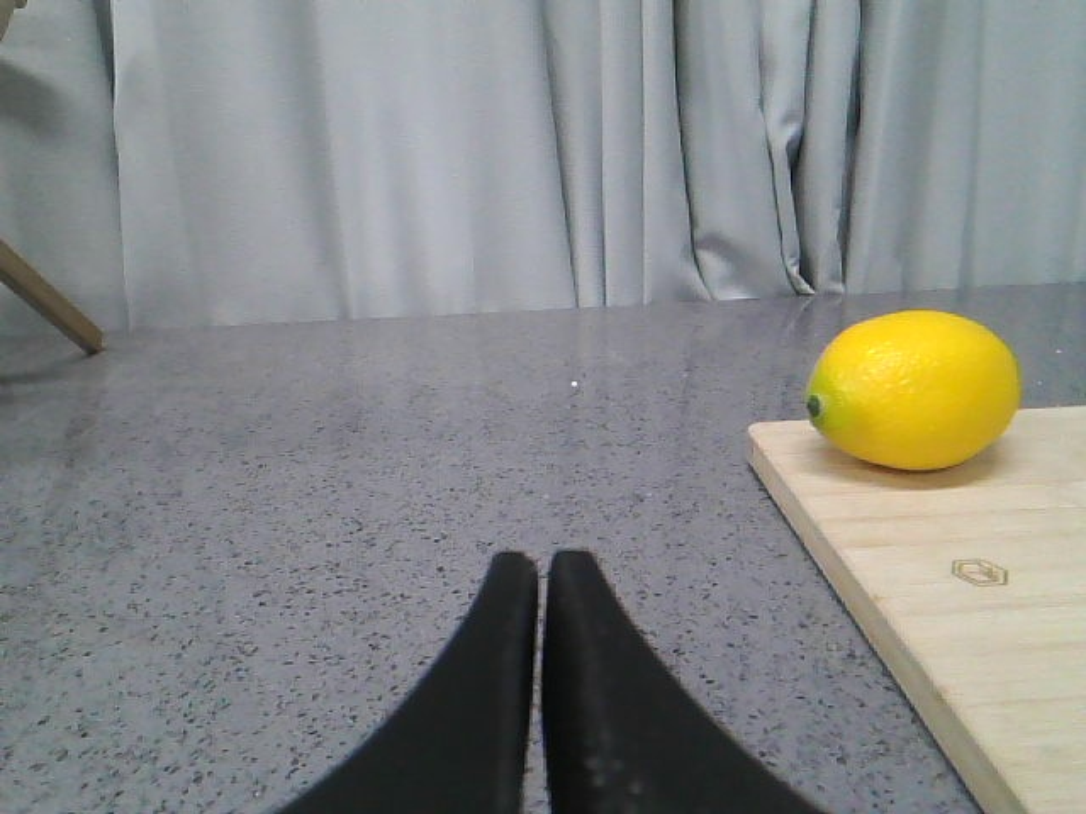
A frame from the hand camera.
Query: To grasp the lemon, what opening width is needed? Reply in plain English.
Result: My estimate is 80 mm.
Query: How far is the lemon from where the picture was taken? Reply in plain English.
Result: The depth is 314 mm.
